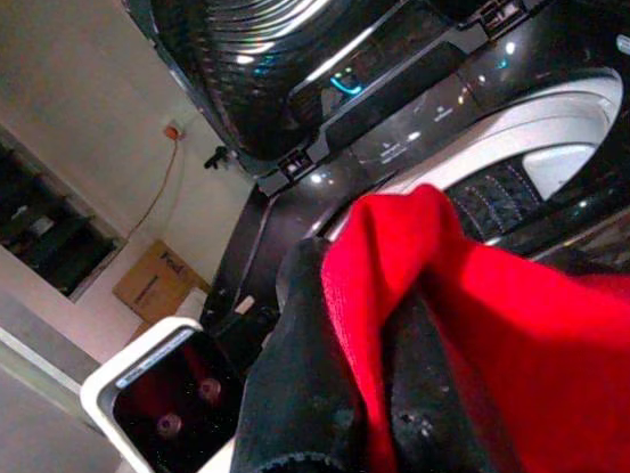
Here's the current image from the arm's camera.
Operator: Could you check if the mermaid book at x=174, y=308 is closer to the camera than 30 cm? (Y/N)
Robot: no mermaid book in view
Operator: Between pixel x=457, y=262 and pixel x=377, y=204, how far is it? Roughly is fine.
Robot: 2 cm
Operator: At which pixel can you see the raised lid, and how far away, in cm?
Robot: x=288, y=35, 65 cm
